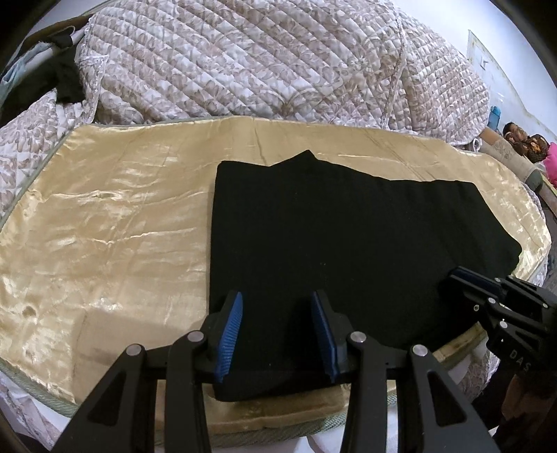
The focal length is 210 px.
How far is the pants at pixel [348, 251] away from the spot at pixel [154, 138] in millimetres? Answer: 357mm or so.
Estimate how far the spot at pixel [218, 389] lies from the spot at pixel [110, 149] in the physical scene. In millimetres, please. Answer: It comes to 386mm.
depth check: the spot at pixel [218, 389] beyond the pants at pixel [348, 251]? Reply YES or NO. Answer: NO
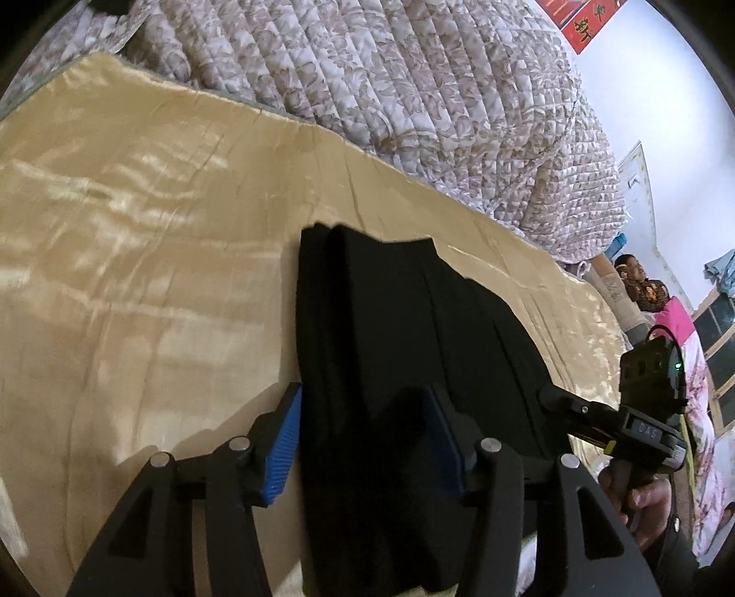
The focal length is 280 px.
How far is the spot at pixel [509, 128] away from the spot at pixel [476, 108] in millimetres? Answer: 78mm or so.
Estimate how far the gold satin sheet at pixel [137, 230] lies from the spot at pixel [522, 278] in the physical scene. In millimetres, please. Answer: It comes to 473mm.
depth check: the spot at pixel [400, 373] beyond the spot at pixel [285, 549]? Reply YES or NO. Answer: YES
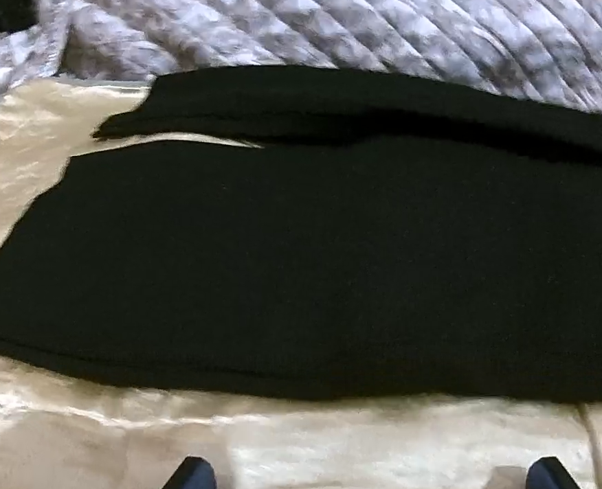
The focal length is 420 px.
How far is the spot at pixel [176, 109] away from the shiny cream cloth at pixel [375, 475] in millimetres? Answer: 272mm or so.
Estimate how far the spot at pixel [441, 297] lies from the spot at pixel [245, 189] in the physical scene. In millimetres, please. Answer: It comes to 121mm.
depth check: the spot at pixel [117, 103] beyond the shiny cream cloth at pixel [375, 475]? Reply YES or NO. Answer: YES
